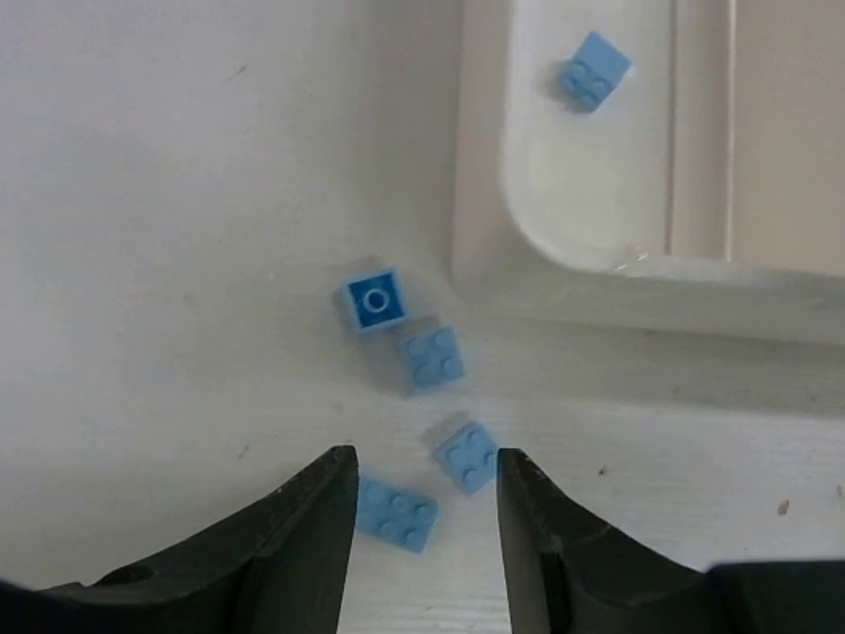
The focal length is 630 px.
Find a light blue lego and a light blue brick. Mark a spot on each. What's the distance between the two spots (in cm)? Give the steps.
Light blue lego: at (397, 516), depth ≈ 18.4 cm
Light blue brick: at (432, 361), depth ≈ 18.1 cm
Difference in the image plane ≈ 4.7 cm
Depth difference = 18.4 - 18.1 = 0.3 cm
Total distance = √(difference in the image plane² + depth difference²) = √(4.7² + 0.3²) = 4.7 cm
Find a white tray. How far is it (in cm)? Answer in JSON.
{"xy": [746, 192], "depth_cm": 21.2}
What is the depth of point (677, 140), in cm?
20.7
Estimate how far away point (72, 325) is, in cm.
16.6
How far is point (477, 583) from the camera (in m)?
0.191
